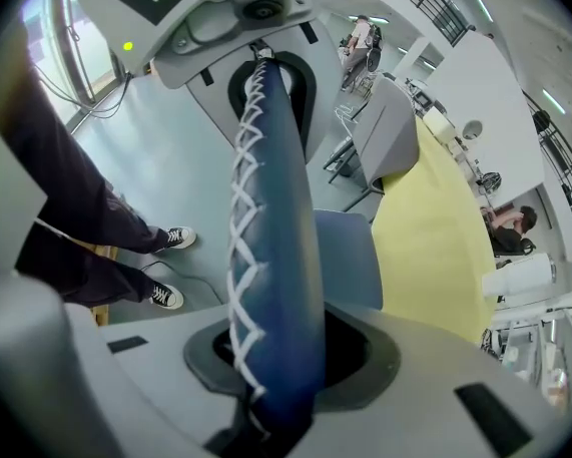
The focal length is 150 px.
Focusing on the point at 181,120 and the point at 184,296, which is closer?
the point at 184,296

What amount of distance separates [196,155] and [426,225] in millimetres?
1423

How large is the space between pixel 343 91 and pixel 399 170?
3256 mm

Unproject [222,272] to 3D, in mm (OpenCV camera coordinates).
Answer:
(-342, 233, 780)

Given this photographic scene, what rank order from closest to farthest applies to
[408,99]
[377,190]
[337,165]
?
[408,99] < [377,190] < [337,165]

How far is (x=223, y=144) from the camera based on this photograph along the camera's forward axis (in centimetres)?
112.3

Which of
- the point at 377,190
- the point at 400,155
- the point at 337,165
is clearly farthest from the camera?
the point at 337,165

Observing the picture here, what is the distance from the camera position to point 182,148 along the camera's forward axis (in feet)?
3.325

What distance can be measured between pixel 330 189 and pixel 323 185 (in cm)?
6.8

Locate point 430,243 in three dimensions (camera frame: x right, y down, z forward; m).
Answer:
(0.438, 0.047, 0.349)

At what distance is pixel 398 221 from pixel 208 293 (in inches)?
36.69

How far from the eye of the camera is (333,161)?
1.152 metres

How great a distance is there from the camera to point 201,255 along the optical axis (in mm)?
784

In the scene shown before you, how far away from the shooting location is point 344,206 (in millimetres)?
1176

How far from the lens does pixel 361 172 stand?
4.204ft

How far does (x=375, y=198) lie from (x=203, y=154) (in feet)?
5.085

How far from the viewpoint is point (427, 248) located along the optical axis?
14.08 inches

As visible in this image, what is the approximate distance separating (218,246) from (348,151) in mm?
1074

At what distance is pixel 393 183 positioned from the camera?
1.863 ft

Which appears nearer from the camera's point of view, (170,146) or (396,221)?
(396,221)

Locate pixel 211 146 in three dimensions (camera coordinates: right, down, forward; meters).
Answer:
(-0.613, -0.662, 1.082)

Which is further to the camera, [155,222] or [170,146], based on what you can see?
[170,146]

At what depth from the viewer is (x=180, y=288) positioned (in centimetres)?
69.4
